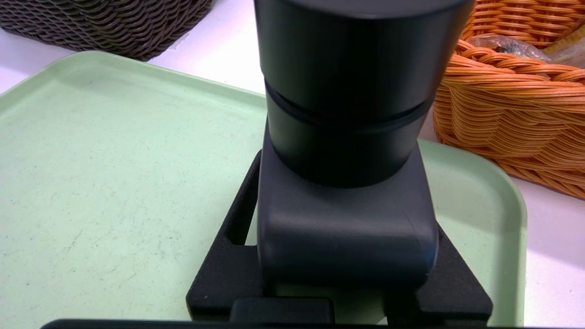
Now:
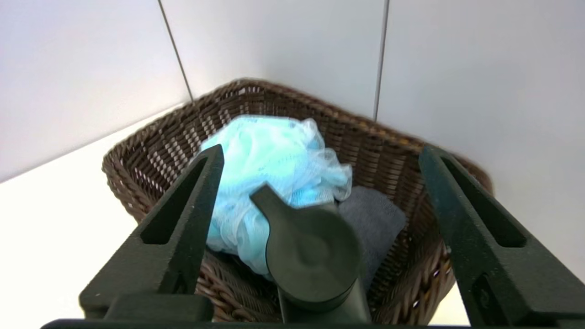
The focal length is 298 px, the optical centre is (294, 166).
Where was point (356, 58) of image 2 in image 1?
out of view
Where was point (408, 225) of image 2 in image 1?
out of view
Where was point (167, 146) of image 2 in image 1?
out of view
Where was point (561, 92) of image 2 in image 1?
out of view
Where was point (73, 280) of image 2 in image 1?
out of view
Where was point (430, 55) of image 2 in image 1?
out of view
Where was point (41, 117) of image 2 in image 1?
out of view
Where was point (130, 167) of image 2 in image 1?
out of view
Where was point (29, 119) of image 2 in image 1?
out of view
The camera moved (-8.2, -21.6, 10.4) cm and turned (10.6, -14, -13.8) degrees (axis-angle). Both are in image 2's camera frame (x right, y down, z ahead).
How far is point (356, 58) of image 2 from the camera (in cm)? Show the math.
Match in image 1: out of view, so can't triangulate
Depth by eye: about 25.6 cm
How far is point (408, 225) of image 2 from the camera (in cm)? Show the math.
Match in image 1: out of view, so can't triangulate
Depth by eye: about 27.3 cm
